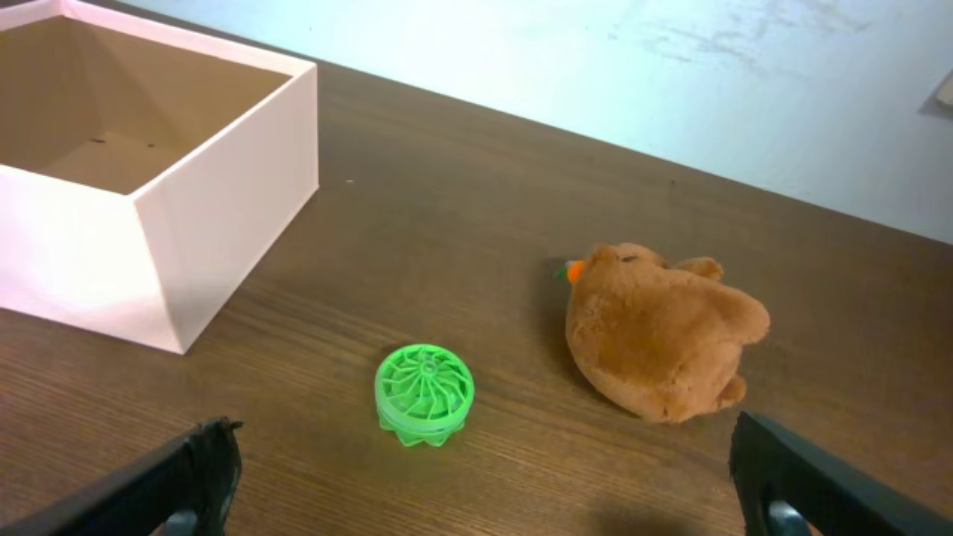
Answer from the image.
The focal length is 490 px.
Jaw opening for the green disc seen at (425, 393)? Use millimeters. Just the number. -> 51
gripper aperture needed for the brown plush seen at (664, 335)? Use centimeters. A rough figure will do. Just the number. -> 9
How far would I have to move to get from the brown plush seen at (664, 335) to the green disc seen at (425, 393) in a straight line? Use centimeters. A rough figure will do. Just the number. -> 13
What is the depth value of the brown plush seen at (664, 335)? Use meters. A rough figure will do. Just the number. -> 0.25
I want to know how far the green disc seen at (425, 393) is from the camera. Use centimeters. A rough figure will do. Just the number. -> 25
